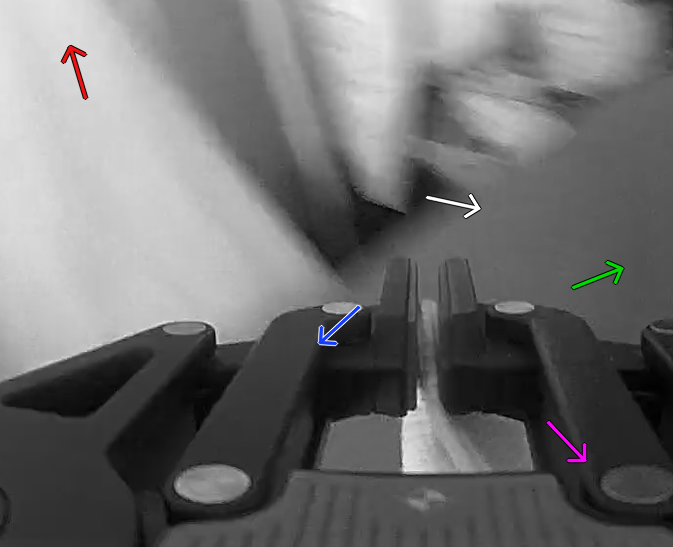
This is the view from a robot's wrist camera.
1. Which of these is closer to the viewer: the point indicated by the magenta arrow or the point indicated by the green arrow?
point indicated by the magenta arrow
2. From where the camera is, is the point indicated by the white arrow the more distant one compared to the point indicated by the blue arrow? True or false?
True
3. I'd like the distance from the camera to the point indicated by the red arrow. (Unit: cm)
67.5
